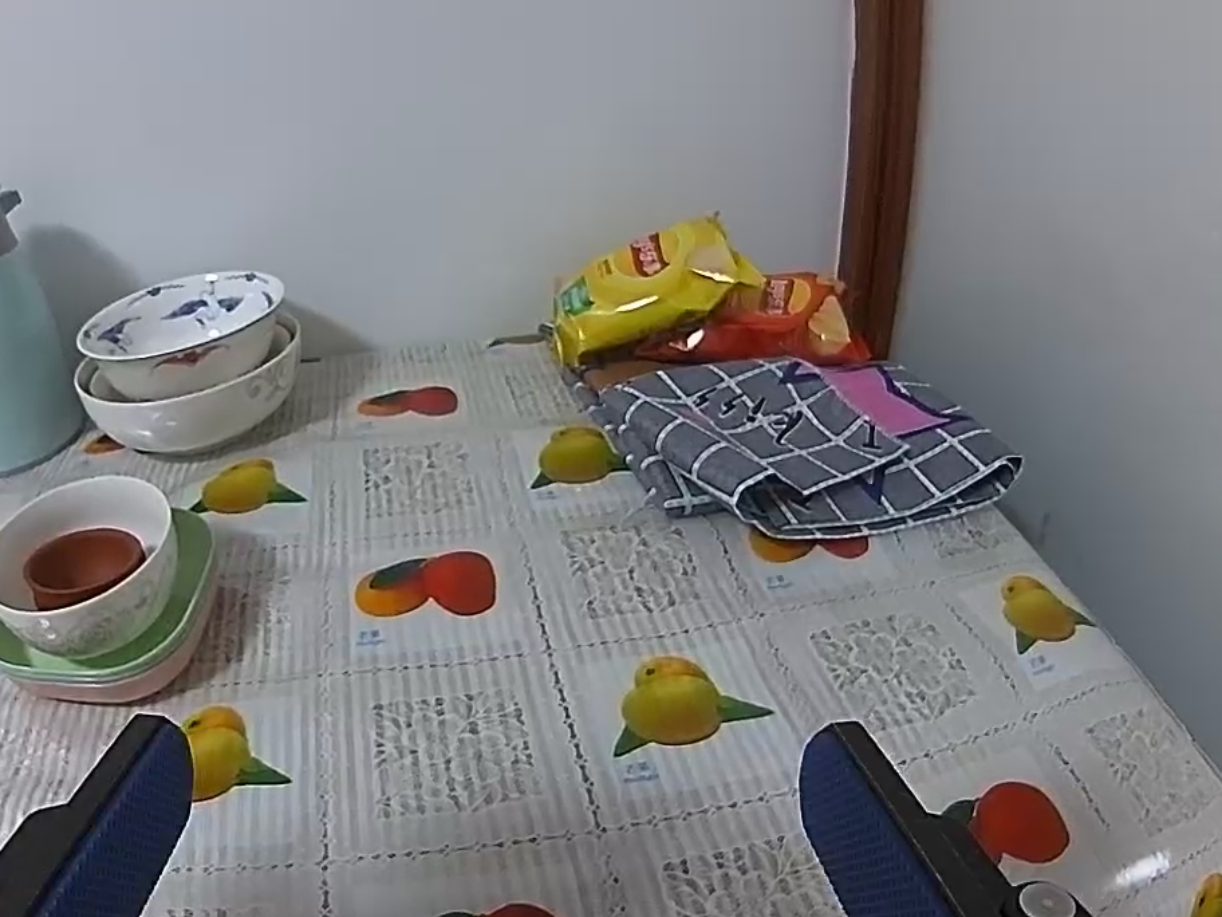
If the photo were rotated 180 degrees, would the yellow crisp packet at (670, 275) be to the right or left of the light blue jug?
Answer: Left.
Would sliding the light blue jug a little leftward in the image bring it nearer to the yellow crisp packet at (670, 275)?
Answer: No.
